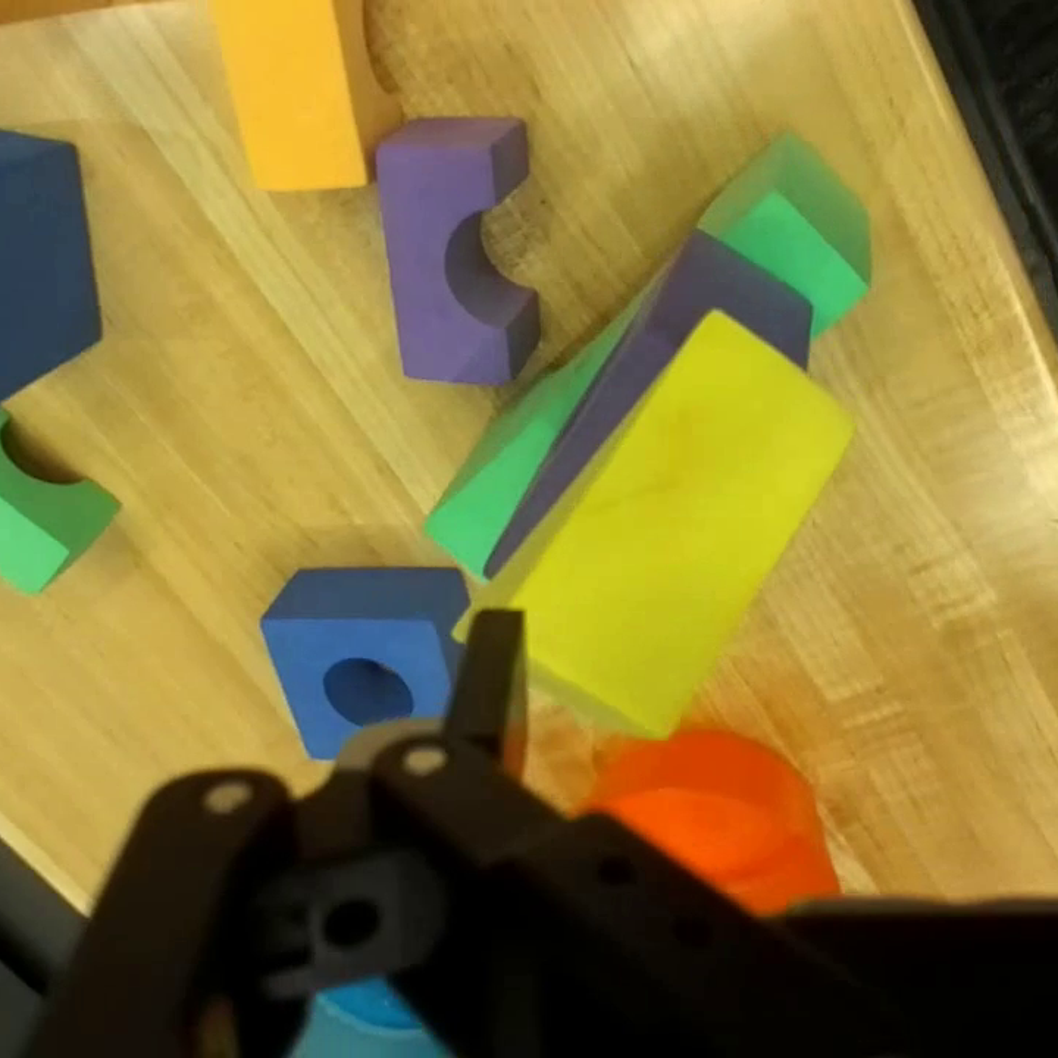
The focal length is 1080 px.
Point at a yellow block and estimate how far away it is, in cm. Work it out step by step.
Pixel: (631, 578)
Opposite edges: (557, 692), (771, 348)
Apparent size = √((771 - 557)² + (692 - 348)²) = 405 px
Actual size ≈ 7.6 cm
Distance from the camera = focal length × actual size / apparent size = 1080 × 7.6 / 405 = 20.3 cm
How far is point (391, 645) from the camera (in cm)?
42.1
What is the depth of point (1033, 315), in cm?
34.8
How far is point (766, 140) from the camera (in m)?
0.333
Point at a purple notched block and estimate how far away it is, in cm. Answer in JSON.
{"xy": [454, 159], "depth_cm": 31.6}
